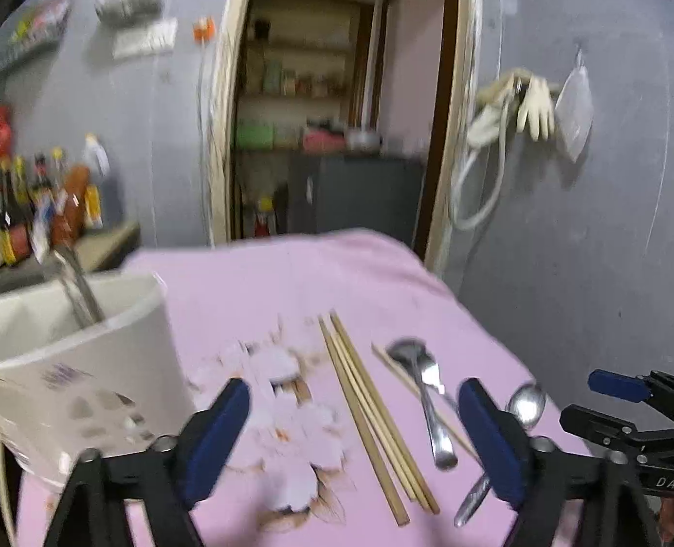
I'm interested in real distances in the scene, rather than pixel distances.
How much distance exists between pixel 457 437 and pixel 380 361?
0.102 metres

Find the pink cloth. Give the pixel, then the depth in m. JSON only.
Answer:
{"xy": [301, 276], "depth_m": 0.404}

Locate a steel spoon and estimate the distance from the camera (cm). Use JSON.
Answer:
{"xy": [423, 393], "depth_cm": 22.7}

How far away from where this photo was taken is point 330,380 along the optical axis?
0.246m

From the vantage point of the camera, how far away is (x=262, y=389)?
0.225m

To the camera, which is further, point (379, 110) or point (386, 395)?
point (379, 110)

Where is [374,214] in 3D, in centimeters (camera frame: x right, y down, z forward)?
(16.2, -25.7, 127.5)

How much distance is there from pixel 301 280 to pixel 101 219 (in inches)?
21.78

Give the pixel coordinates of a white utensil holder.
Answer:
(72, 363)

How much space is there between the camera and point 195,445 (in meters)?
0.065

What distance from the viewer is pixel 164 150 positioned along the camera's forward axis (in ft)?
2.024

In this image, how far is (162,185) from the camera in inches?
25.63

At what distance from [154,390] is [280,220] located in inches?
68.35

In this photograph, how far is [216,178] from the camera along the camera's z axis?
70.1 cm

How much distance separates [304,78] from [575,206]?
1836mm

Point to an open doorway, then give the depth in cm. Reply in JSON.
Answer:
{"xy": [330, 120], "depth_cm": 188.0}

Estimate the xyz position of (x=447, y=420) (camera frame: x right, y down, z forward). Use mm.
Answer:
(87, 115, 203)

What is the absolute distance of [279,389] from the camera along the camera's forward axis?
0.228m

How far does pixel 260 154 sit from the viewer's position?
1872 mm
